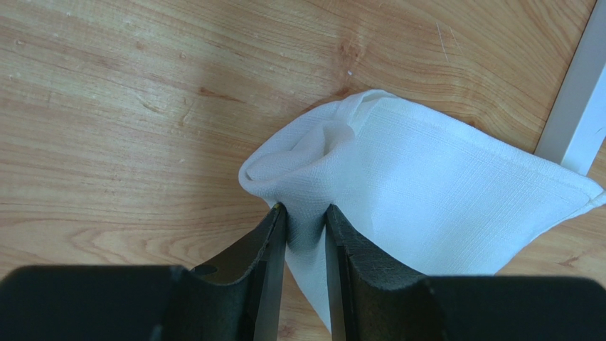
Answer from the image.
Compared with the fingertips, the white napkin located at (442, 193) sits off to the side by 0.085 m right.
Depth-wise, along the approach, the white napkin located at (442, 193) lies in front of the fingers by 0.032 m.
